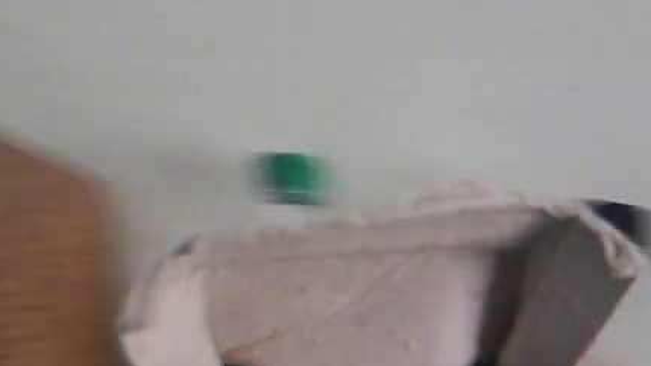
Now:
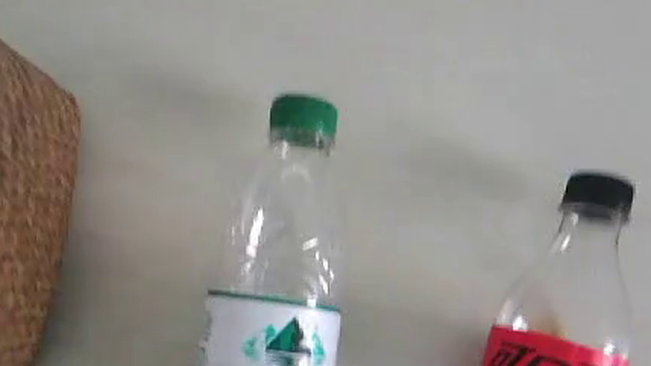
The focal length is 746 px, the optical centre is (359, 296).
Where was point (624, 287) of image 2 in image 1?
out of view
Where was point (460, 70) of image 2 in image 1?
[510, 131]
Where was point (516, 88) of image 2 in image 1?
[571, 143]
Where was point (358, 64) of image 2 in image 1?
[407, 136]
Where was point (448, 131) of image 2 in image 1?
[499, 193]
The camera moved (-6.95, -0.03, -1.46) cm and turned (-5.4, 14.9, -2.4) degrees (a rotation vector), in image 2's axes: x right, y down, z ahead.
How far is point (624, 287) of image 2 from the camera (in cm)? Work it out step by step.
Same point in image 1: out of view, so can't triangulate
Estimated depth ≈ 36.8 cm
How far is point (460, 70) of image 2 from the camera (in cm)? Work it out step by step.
Same point in image 1: (510, 131)
Lens distortion: small
With the camera's turn undone = (510, 131) rotated by (5.4, -14.9, 2.4) degrees = (323, 62)
Shift in x = 323 − 460 = -137 px
Pixels from centre = 323 − 359 = -36 px
Depth = (focal length × move right − pixels from centre × move ahead) ÷ shift = (746 × (-6.95) − (-36) × (-1.46)) ÷ (-137) = (-5184.7 − 52.56) ÷ (-137) = -5237.26 ÷ (-137) = 38.2 cm
